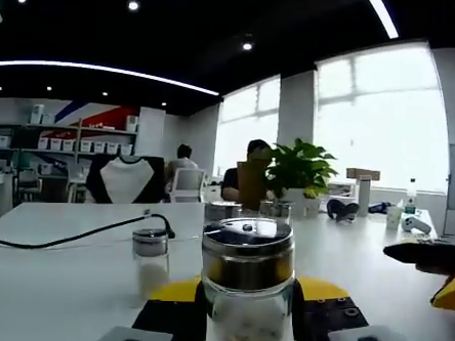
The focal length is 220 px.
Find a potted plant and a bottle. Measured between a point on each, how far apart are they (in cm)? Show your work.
Potted plant: pixel (299, 170), depth ≈ 95.9 cm
Bottle: pixel (411, 196), depth ≈ 89.2 cm
Offset across the image ≈ 62.5 cm
Depth offset = 95.9 - 89.2 = 6.7 cm
Distance = √(offset across the image² + depth offset²) = √(62.5² + 6.7²) = 62.9 cm
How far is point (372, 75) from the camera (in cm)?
210.0
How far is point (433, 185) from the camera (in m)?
1.602
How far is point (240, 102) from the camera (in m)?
3.969
